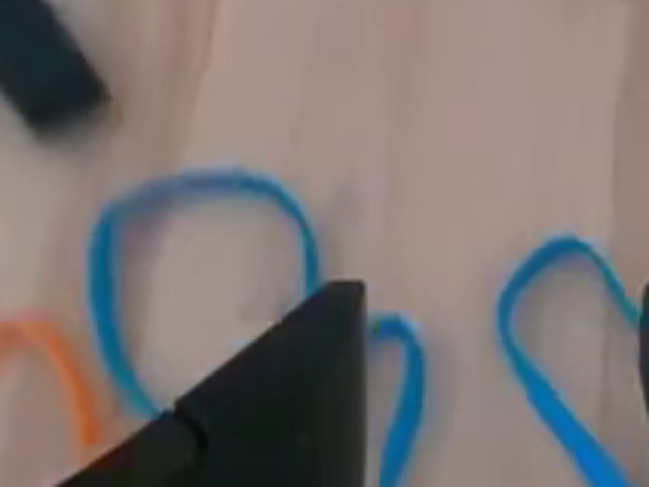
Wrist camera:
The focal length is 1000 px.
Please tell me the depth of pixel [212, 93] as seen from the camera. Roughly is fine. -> Roughly 0.23 meters.
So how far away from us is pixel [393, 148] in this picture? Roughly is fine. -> The camera is 0.21 meters from pixel [393, 148].
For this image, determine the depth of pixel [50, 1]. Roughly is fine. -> It's roughly 0.24 meters from the lens.
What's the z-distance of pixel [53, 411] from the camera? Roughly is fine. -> It's about 0.21 meters away.
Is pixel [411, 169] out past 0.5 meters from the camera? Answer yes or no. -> No.
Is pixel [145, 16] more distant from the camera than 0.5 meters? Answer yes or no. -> No.
